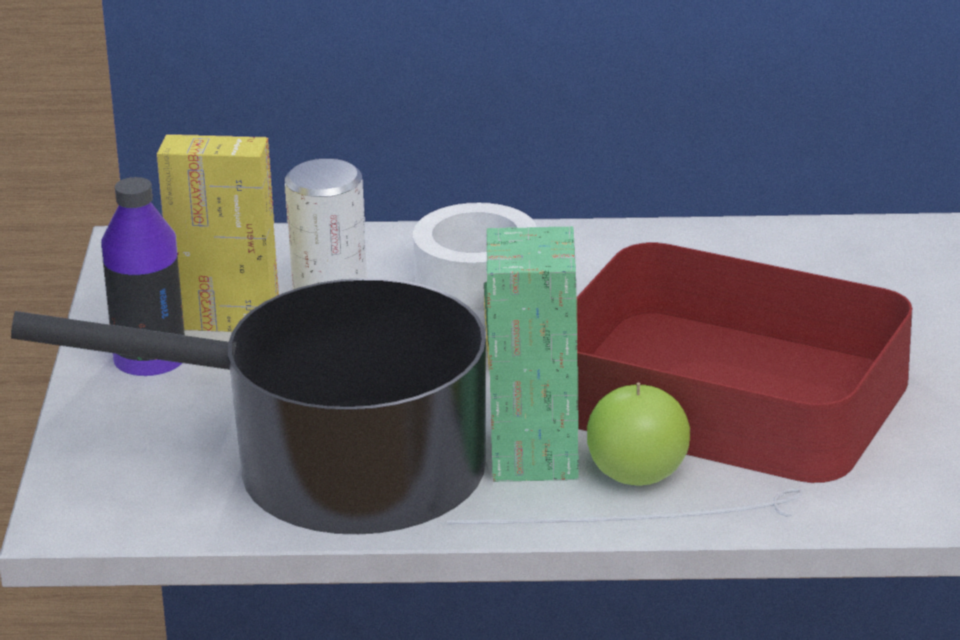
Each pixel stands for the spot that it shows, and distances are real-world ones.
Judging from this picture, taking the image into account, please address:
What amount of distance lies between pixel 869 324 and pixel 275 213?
742 mm

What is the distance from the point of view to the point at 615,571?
2159 millimetres

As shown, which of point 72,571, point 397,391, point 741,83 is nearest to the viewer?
point 72,571

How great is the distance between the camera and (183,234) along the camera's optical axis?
240.3 centimetres

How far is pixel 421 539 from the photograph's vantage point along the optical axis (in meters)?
2.17

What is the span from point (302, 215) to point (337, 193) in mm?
38

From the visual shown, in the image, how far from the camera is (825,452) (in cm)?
220.5

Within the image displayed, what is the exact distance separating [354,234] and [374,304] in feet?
0.52

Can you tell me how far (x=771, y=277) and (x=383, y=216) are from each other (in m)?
0.60

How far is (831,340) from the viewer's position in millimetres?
2382

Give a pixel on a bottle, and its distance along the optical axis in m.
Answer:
(141,272), 2.337 m

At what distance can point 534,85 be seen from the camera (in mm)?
2790

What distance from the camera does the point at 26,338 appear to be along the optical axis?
7.187 feet

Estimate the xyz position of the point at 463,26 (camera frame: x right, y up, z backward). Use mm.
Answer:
(-16, 285, -2759)

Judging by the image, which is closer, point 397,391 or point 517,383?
point 517,383

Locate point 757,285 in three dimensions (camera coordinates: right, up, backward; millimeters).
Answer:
(233, 29, -2389)

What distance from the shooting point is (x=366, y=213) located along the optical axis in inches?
112.76
